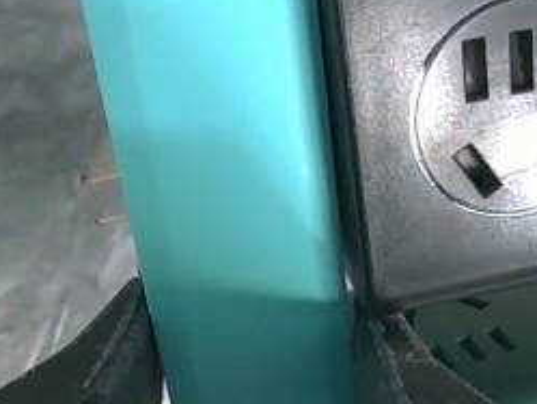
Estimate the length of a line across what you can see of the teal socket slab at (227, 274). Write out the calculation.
Real size ≈ 3.0 cm
Edges: (145, 287), (341, 258)
Size in the image = √((341 - 145)² + (287 - 258)²) = 198 px
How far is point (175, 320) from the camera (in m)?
0.129
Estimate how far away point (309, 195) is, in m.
0.124
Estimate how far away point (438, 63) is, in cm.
11.7
